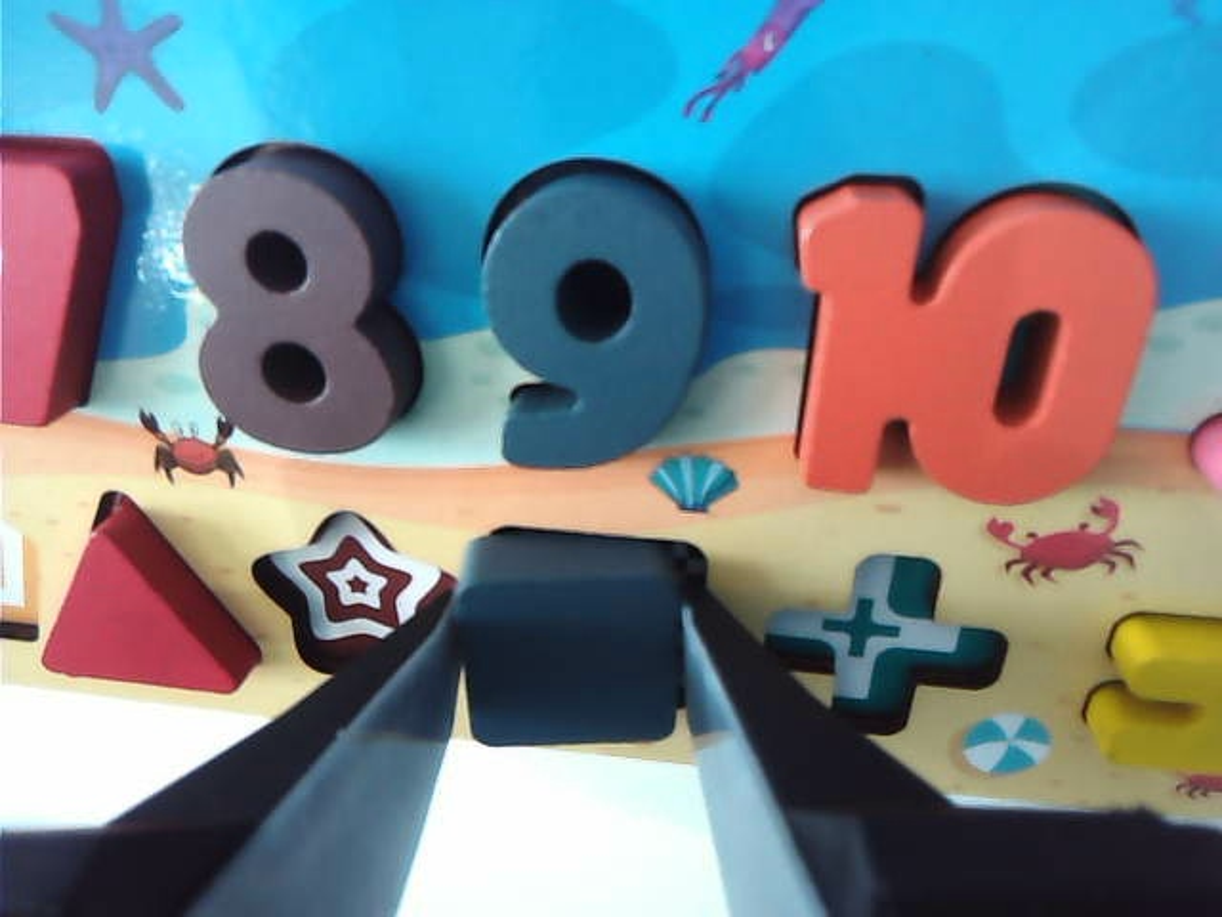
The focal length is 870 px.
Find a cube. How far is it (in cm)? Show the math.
Position in the image: (568, 642)
Opposite edges: (566, 744), (583, 534)
Size in the image = sqrt((583 - 566)**2 + (744 - 534)**2) = 211 px
Real size ~ 3.0 cm
Depth = focal length * real size / size in the image = 870 * 3.0 / 211 = 12.4 cm
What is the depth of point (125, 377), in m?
0.133
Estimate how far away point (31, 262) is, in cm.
11.8
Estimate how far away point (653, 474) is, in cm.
13.0
